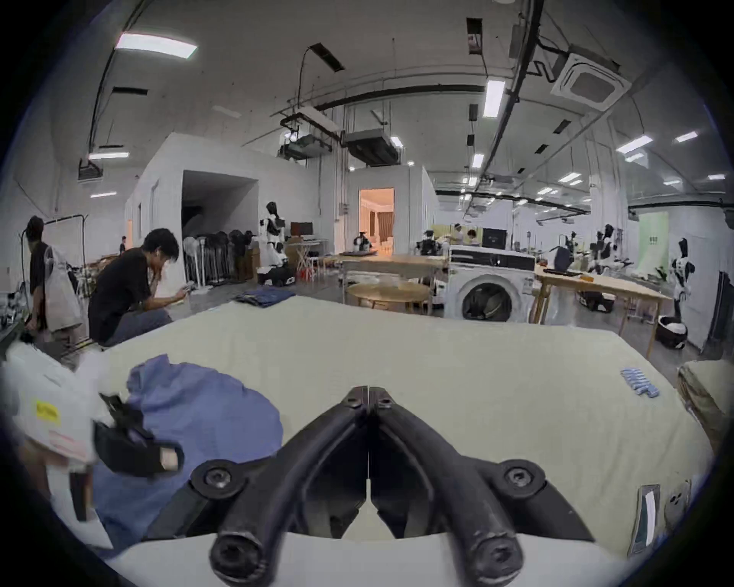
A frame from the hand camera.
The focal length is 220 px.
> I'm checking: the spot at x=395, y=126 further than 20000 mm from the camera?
No.
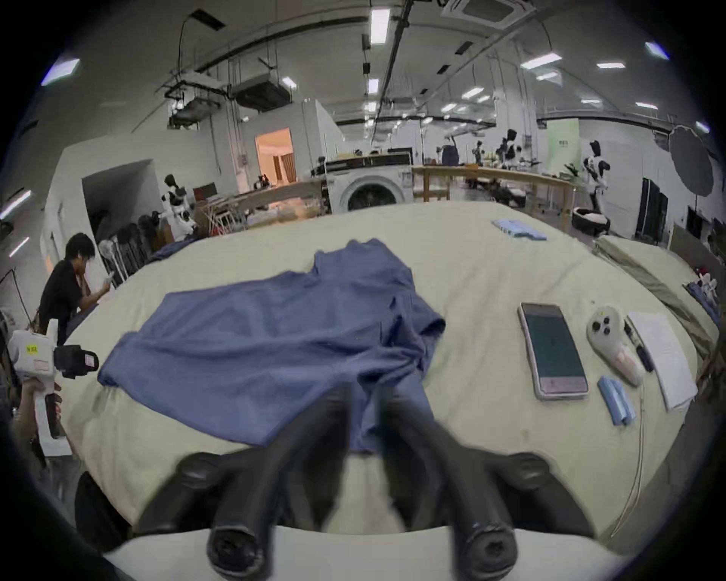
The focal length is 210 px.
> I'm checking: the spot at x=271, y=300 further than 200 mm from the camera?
Yes.
